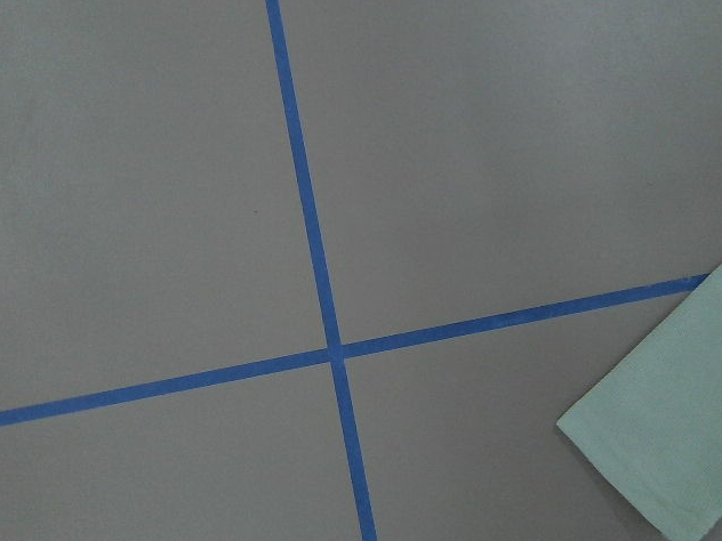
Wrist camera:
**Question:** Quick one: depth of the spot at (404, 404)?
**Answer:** roughly 374 millimetres

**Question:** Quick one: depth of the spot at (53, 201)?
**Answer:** roughly 389 millimetres

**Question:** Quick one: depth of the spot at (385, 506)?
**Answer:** roughly 363 millimetres

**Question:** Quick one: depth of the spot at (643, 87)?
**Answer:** roughly 414 millimetres

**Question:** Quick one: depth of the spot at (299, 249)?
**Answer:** roughly 389 millimetres

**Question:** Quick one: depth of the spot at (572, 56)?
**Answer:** roughly 416 millimetres

